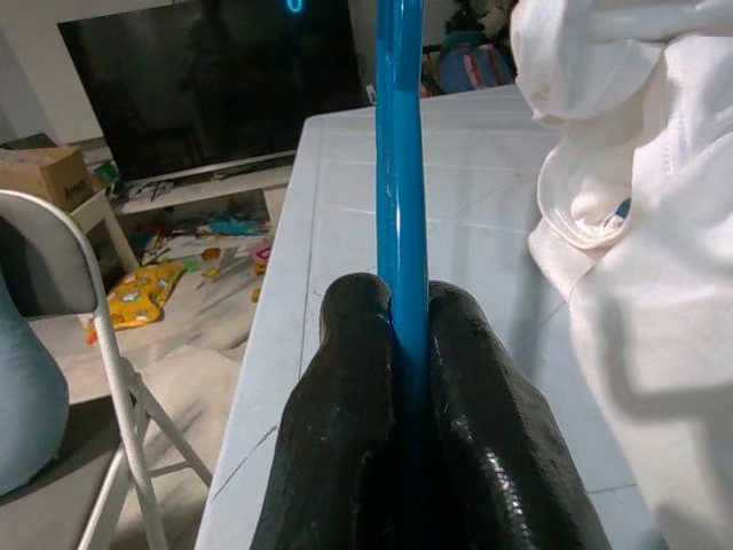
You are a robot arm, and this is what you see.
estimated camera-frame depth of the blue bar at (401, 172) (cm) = 9.6
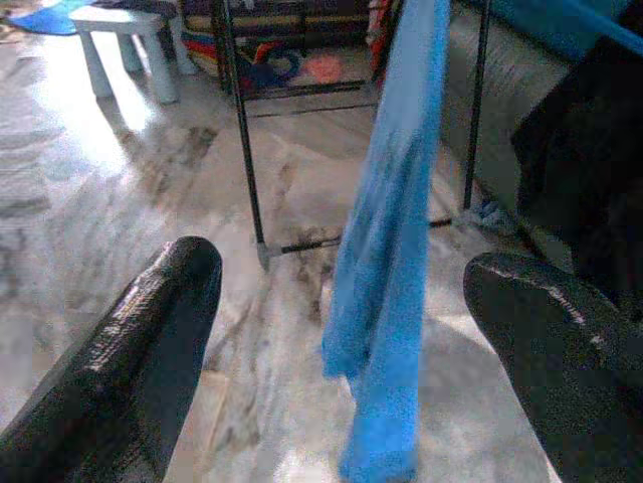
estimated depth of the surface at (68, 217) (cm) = 107.8
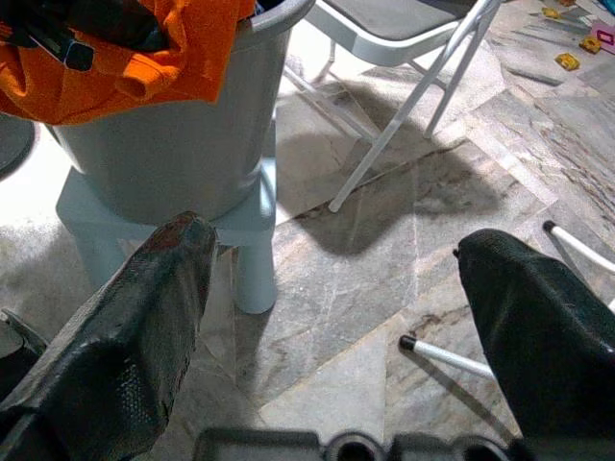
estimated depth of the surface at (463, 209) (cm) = 102.5
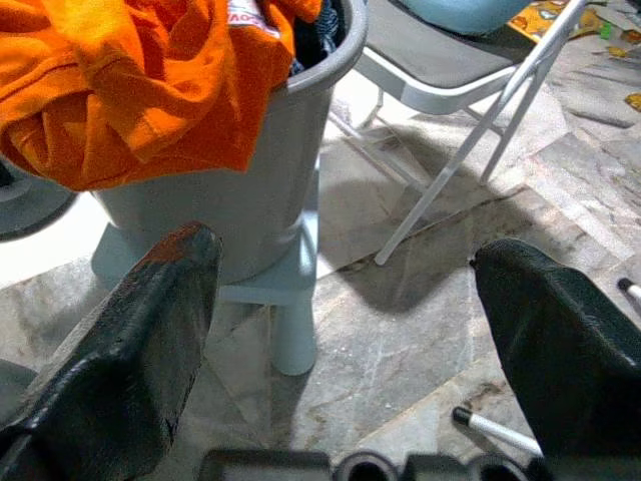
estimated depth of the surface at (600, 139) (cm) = 128.8
